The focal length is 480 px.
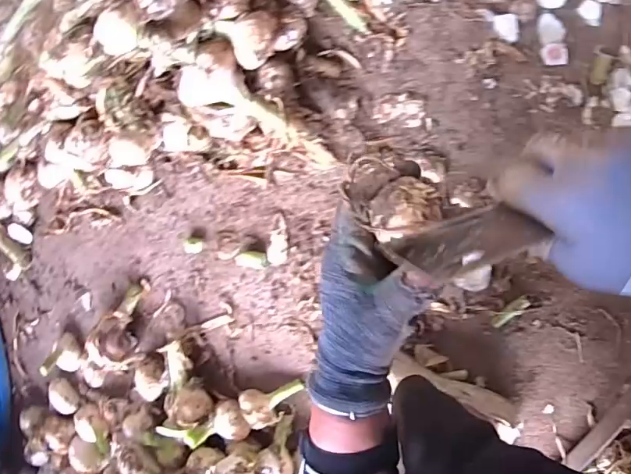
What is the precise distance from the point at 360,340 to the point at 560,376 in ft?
1.300

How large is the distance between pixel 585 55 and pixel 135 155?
0.528m

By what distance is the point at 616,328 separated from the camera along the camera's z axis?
52.2cm

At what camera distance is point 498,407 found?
52.1 centimetres

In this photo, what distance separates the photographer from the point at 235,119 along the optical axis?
1.630ft

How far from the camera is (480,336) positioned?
550 mm

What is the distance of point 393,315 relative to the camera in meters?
0.283

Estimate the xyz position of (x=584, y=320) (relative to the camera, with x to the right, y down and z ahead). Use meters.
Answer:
(0.332, 0.111, 0.531)

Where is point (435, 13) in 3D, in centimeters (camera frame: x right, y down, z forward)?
(12.9, -26.2, 51.0)

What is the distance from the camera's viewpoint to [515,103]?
0.507 m

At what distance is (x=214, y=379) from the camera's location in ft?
1.974

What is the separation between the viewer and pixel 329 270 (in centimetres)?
31.5

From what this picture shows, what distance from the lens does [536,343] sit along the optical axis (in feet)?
1.799

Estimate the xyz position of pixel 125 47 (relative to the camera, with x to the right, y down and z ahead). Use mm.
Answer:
(-185, -163, 394)
